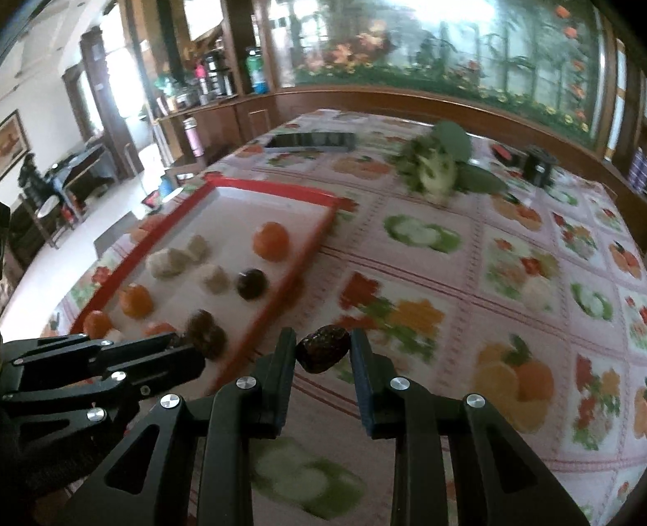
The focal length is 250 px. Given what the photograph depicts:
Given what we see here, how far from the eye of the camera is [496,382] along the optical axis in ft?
0.462

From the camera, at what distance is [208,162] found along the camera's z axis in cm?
122.3

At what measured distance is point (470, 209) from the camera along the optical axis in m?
0.272

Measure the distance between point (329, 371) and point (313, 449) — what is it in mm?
57

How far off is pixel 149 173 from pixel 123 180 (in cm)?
67.7

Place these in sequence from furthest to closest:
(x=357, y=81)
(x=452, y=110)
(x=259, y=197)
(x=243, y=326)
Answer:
(x=357, y=81) → (x=452, y=110) → (x=259, y=197) → (x=243, y=326)

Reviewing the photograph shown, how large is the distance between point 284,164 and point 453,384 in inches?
14.92

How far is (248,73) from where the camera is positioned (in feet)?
3.723

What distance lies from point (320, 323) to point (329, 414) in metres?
0.071

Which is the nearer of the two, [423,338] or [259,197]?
[423,338]

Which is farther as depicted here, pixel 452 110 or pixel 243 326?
pixel 452 110

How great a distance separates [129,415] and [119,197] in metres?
3.332

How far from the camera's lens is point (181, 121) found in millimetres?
1460

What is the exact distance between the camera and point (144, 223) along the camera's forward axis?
309 mm

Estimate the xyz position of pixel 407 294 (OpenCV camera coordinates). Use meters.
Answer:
(0.070, 0.026, 0.202)

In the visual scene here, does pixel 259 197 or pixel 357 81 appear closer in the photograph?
pixel 259 197

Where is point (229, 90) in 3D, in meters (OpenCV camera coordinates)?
(-0.606, -1.135, 1.296)

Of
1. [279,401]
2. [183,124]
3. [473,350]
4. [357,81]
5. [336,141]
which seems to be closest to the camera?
[279,401]

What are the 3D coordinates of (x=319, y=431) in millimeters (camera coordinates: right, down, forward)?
(-2, 108, 137)

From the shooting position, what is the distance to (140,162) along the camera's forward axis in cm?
254.7

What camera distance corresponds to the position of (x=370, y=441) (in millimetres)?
130

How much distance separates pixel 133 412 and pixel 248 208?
0.899 ft

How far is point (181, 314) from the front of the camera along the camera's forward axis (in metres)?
0.204
